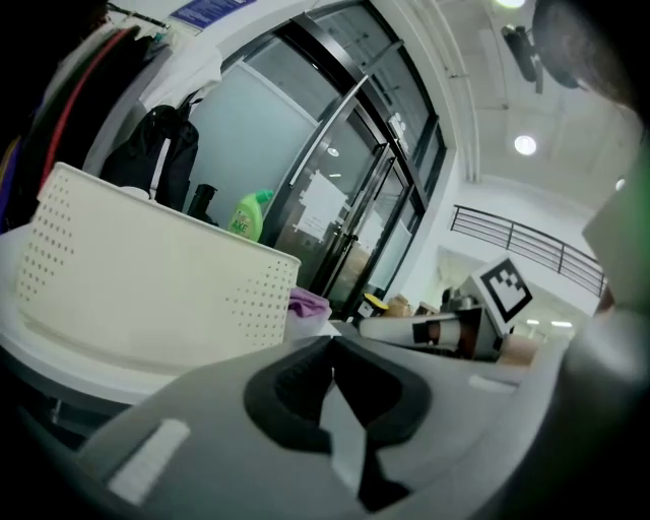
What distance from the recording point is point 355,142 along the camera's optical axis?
1398mm

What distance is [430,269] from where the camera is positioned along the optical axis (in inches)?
146.49

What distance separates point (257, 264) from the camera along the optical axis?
0.171 m

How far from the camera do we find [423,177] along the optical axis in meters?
2.711

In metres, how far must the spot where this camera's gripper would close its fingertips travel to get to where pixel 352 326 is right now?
2.576

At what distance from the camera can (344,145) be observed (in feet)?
4.378

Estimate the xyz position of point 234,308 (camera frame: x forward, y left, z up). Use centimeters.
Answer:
(14.3, 10.2, -5.2)

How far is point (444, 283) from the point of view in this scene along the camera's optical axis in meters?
4.476

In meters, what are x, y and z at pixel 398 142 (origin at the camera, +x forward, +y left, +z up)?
(1.640, -0.910, 1.550)

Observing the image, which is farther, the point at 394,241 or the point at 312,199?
the point at 394,241

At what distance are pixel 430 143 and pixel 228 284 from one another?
3.677 meters

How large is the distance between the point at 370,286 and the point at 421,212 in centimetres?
196.3

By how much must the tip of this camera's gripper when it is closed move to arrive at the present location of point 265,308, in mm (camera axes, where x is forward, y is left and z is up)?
(61, 85, -5)

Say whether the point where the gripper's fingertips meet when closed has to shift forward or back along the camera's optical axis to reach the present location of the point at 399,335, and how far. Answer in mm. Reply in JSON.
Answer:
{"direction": "forward", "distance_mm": 29}

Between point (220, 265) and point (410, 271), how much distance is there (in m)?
3.183

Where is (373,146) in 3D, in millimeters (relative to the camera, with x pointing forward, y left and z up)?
(1564, -521, 1358)

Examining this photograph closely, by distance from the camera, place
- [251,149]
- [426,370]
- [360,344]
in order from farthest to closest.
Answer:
[251,149] > [360,344] > [426,370]

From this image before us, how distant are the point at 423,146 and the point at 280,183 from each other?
2838 mm

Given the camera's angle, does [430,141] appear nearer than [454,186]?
Yes

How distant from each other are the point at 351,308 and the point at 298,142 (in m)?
2.251

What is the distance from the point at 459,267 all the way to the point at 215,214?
217.17 inches

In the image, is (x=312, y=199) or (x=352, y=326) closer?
(x=312, y=199)

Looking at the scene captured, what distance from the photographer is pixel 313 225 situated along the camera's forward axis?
4.849ft

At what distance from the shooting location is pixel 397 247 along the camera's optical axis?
2774 millimetres

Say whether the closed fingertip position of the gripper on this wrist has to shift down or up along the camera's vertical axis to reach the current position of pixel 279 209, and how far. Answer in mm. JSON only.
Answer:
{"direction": "up", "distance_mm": 449}

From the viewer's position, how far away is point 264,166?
1.037 m

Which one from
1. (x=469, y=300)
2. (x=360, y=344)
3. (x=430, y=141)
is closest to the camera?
(x=360, y=344)
